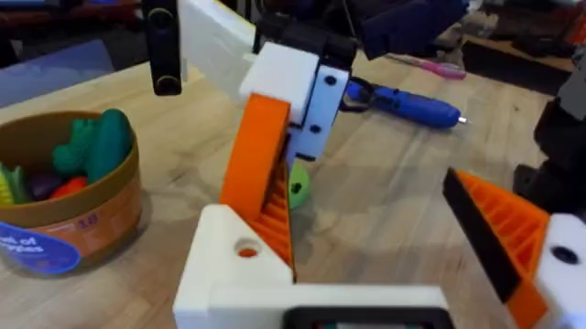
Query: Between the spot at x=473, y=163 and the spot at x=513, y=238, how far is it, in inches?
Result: Approximately 17.9 inches.
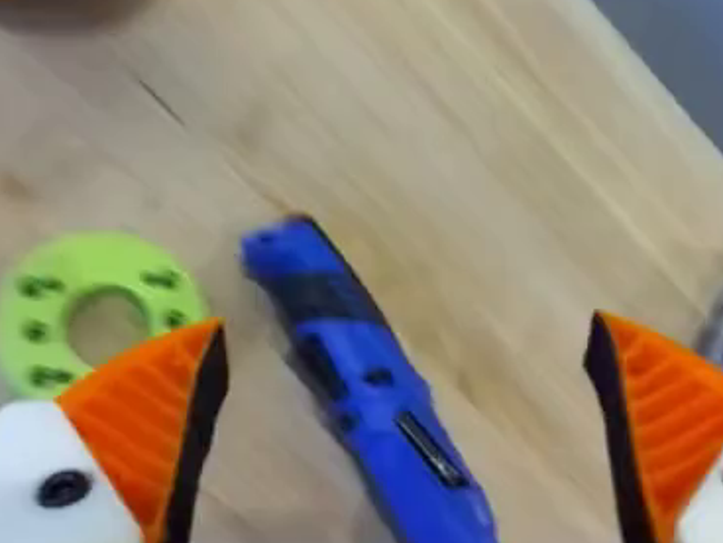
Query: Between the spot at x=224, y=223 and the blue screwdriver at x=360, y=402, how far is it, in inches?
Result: Approximately 4.7 inches.
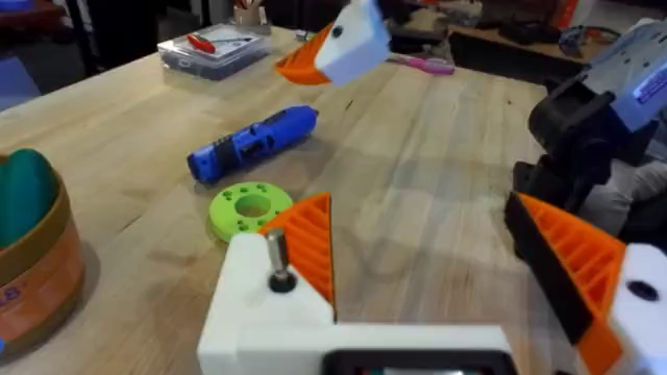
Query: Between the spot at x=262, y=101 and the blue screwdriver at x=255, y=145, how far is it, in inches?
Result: Approximately 7.6 inches.
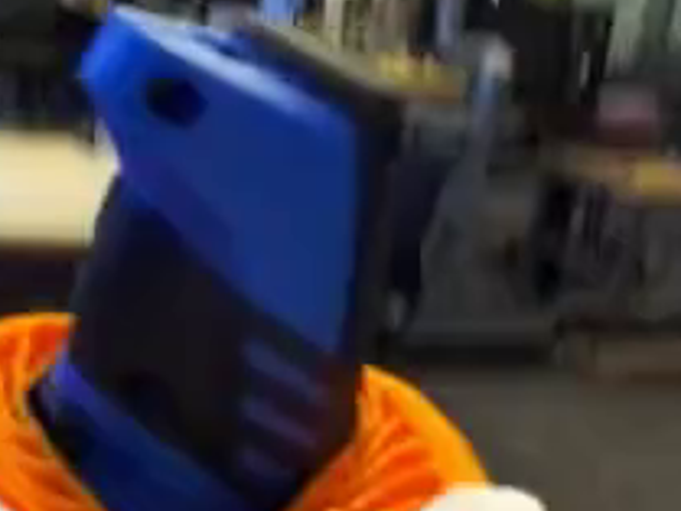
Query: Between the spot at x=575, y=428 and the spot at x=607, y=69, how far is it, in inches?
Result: Approximately 73.2 inches.
